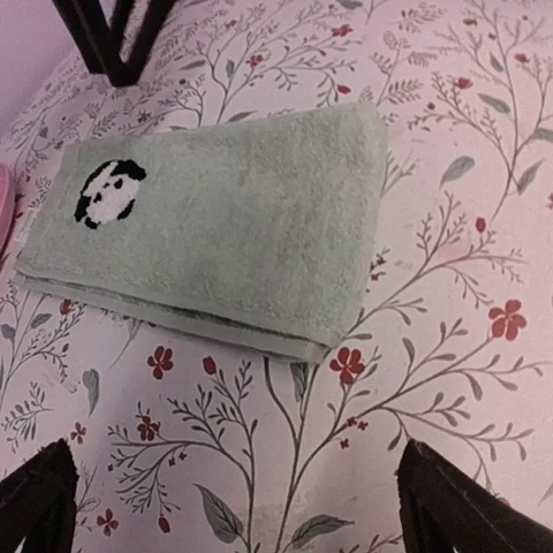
<question>Suppose the black-and-white panda motif was the goal and the gripper had been traveling to the right as the camera sees it. Has it overshot or stopped short?</question>
<answer>overshot</answer>
<question>Is the black-and-white panda motif lost if only the left half of the frame is kept?</question>
<answer>no</answer>
